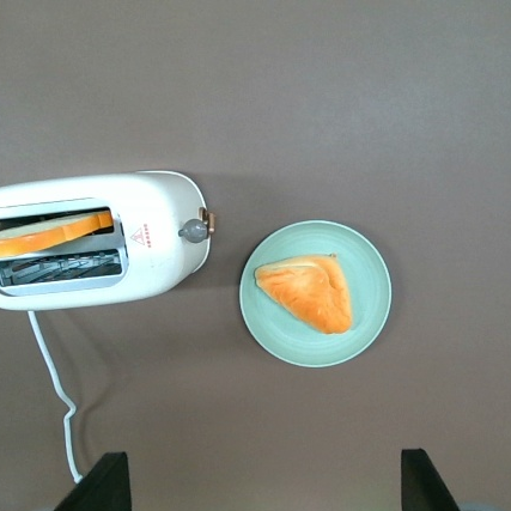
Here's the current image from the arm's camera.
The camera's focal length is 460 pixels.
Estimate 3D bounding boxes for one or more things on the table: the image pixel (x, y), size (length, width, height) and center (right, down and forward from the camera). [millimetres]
light green plate: [287, 339]; [197, 195, 17]; [81, 53, 616] mm

